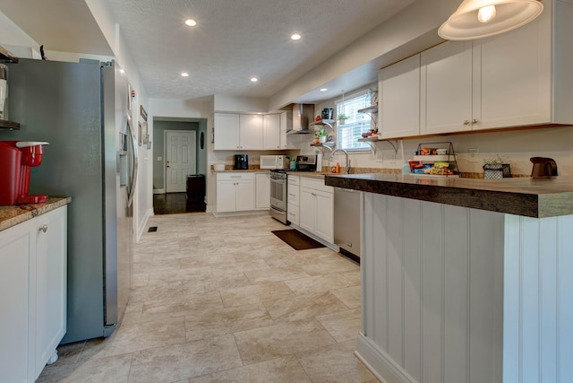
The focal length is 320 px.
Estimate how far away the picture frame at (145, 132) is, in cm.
561.3
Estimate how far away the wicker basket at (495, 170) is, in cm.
242.8
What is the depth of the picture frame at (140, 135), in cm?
483.6
